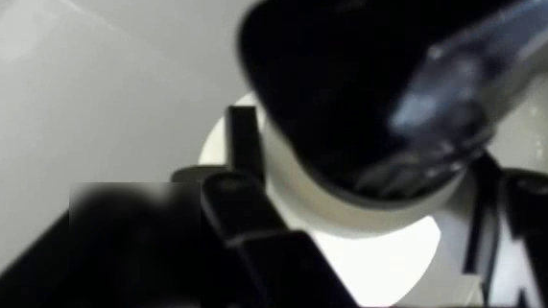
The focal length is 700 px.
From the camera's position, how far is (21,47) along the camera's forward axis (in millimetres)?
610

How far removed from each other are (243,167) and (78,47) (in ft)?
1.678

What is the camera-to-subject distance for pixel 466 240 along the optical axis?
14.4 centimetres

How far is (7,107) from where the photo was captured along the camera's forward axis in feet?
1.970

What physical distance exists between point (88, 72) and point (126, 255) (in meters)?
0.524

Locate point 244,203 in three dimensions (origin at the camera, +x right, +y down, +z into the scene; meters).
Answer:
(-0.005, 0.008, 0.122)

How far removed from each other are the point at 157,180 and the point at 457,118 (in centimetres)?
48.0

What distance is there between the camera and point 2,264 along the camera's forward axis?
578mm

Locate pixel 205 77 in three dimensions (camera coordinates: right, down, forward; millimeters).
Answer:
(-58, -65, 585)

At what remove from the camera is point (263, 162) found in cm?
14.2

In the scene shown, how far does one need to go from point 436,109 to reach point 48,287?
0.238 feet

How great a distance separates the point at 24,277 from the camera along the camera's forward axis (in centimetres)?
9.9

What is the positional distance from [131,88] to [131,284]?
50.7 centimetres

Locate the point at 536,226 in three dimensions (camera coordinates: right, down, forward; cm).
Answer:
(4.0, 1.1, 11.4)

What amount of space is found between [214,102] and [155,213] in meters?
0.486

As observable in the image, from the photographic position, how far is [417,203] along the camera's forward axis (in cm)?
14.3

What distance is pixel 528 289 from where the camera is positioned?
10.1 centimetres

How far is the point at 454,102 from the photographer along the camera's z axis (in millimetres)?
128
